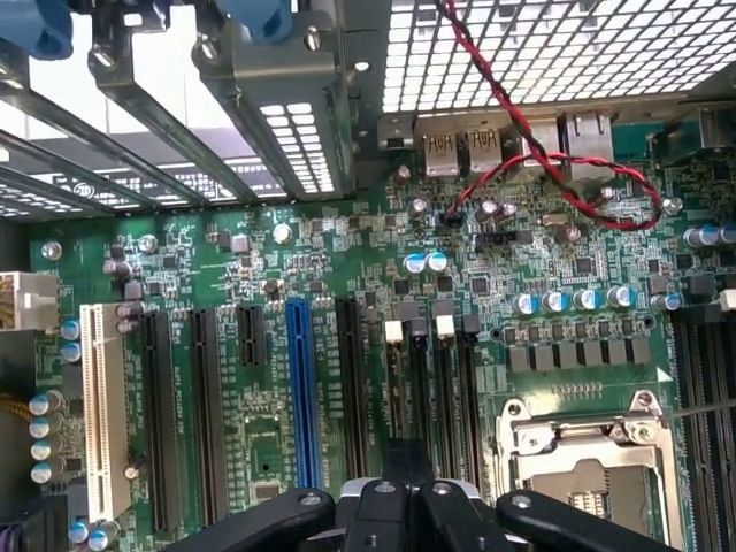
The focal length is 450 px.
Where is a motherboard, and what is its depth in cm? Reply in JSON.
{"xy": [261, 344], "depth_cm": 18.7}
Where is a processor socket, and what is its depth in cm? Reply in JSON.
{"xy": [610, 466], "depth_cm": 18.7}
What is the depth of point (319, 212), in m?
0.197
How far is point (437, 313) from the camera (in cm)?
18.8
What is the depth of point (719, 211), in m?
0.197
